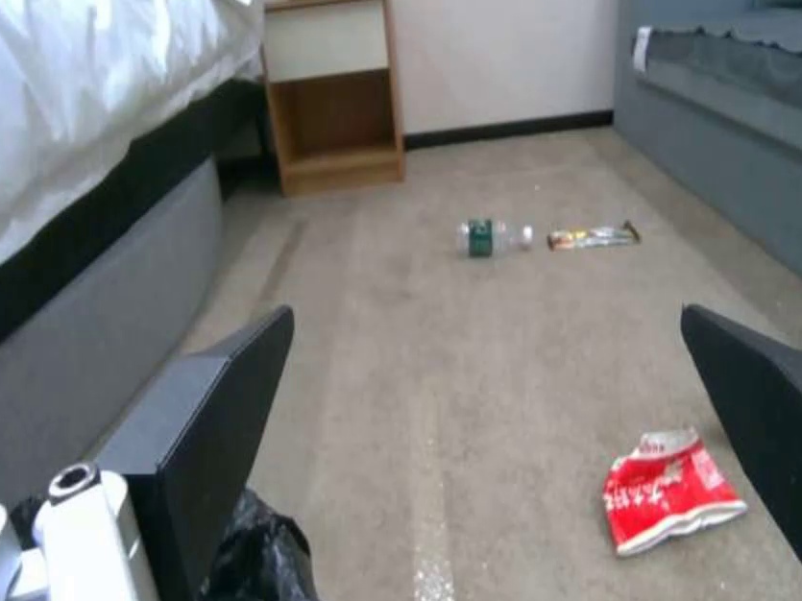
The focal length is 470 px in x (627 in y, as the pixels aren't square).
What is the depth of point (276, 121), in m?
1.430
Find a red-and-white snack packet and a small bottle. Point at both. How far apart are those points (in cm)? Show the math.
Red-and-white snack packet: pixel (665, 491), depth ≈ 54.7 cm
Small bottle: pixel (482, 236), depth ≈ 106.6 cm
Offset across the image ≈ 33.4 cm
Depth offset = 106.6 - 54.7 = 51.9 cm
Total distance = √(offset across the image² + depth offset²) = √(33.4² + 51.9²) = 61.7 cm
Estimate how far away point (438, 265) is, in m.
1.076
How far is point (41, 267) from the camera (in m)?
0.617
